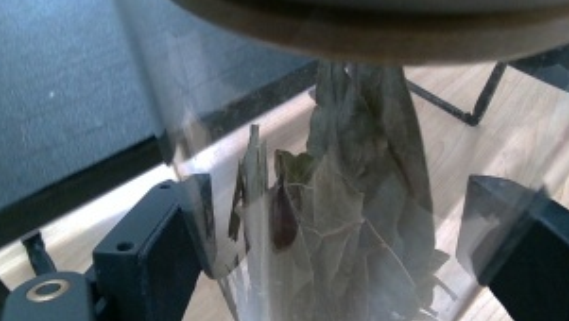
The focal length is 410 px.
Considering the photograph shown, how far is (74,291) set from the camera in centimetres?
6.2

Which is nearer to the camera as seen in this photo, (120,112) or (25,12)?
(120,112)

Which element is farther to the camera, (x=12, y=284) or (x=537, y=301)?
(x=12, y=284)

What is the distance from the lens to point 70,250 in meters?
0.36

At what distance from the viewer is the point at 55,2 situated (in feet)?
0.72

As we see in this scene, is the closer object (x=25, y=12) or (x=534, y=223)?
(x=534, y=223)

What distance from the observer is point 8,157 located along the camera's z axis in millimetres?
139

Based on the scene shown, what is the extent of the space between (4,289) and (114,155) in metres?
0.05

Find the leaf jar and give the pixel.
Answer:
(344, 259)

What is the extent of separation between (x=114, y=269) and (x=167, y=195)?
0.02 meters

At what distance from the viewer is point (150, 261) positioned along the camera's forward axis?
0.07 metres

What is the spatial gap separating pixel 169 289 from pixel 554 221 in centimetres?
7.4

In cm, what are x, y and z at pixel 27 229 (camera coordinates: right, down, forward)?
(-7.8, 2.1, 12.6)

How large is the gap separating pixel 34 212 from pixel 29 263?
27.9 centimetres

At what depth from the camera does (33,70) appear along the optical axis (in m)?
0.17

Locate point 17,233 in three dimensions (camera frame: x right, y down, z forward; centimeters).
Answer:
(-8.0, 2.2, 12.4)

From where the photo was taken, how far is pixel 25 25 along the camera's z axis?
203 millimetres

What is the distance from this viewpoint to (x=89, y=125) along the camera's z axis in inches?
5.91
